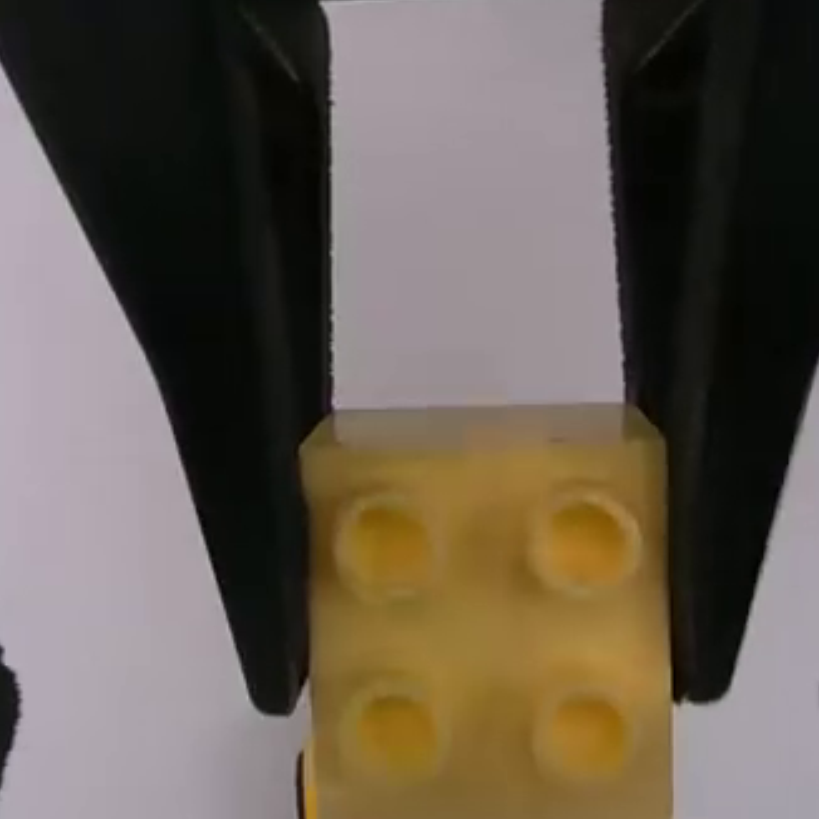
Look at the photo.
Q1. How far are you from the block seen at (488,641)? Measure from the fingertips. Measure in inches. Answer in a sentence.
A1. The straight-line distance between the gripper tips and the block seen at (488,641) is 0.6 in.

